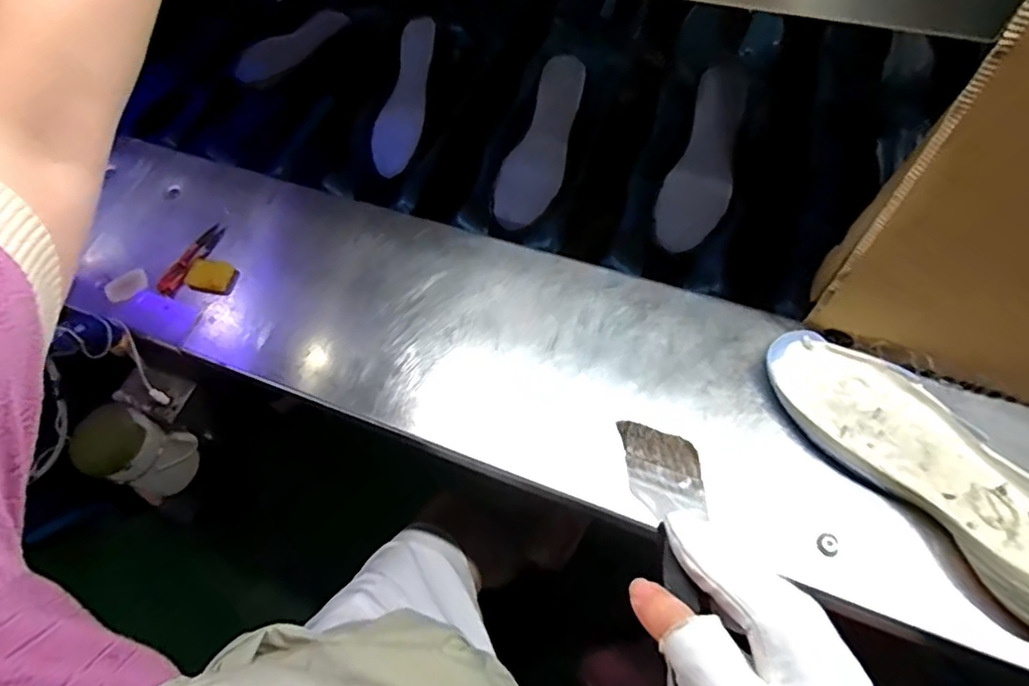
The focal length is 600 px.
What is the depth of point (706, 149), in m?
0.714
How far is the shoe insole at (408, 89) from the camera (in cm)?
83.0
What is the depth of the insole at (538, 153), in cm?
75.6
